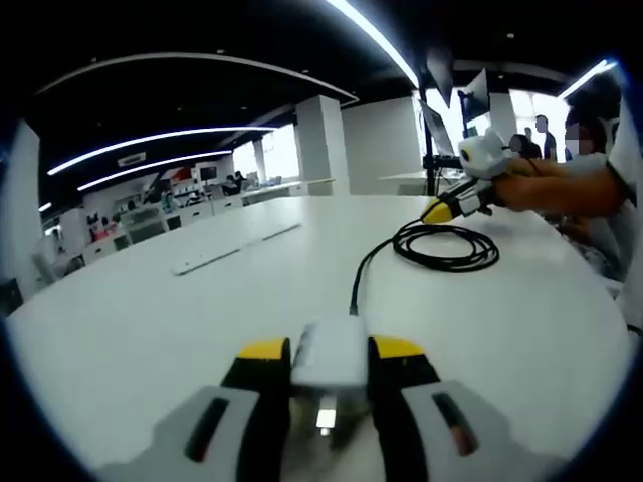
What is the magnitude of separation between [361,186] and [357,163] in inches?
23.76

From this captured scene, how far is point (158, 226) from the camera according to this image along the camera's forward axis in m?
1.417

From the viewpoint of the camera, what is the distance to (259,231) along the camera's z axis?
1.572 feet

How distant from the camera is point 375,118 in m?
4.450

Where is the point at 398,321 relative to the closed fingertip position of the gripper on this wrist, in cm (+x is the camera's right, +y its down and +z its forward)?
(5.8, 1.3, 2.5)

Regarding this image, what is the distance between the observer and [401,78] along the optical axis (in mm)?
3230

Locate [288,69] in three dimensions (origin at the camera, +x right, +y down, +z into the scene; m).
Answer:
(-0.611, -2.781, 2.581)

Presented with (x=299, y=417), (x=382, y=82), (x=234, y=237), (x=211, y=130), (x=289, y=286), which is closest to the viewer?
(x=299, y=417)

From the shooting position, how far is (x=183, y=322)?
164 millimetres

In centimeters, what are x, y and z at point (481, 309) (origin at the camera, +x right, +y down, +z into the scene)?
(13.1, 5.8, 13.6)

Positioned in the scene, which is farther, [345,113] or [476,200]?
[345,113]

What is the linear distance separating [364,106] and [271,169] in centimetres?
314.8

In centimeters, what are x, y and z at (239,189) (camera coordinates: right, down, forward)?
(-140.2, -82.8, 315.8)

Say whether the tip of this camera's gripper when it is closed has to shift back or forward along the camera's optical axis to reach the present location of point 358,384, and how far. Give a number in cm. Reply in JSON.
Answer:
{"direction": "back", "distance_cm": 5.5}

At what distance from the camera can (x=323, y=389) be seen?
0.230 feet

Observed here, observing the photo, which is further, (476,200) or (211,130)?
(211,130)

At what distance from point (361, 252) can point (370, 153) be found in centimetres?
510.3

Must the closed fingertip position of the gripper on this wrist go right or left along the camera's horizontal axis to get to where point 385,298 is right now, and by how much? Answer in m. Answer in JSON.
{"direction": "right", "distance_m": 0.056}

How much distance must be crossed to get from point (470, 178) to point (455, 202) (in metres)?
0.073

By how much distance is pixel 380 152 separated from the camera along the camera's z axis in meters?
4.653

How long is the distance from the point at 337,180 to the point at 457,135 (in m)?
2.825

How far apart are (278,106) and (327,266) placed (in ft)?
17.103

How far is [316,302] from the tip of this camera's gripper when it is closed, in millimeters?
66

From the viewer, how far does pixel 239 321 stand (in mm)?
169

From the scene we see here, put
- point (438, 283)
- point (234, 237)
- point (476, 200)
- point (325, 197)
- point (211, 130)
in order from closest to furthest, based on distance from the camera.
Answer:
1. point (438, 283)
2. point (476, 200)
3. point (234, 237)
4. point (325, 197)
5. point (211, 130)

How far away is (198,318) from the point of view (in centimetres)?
17.2

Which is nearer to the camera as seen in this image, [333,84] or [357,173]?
[333,84]
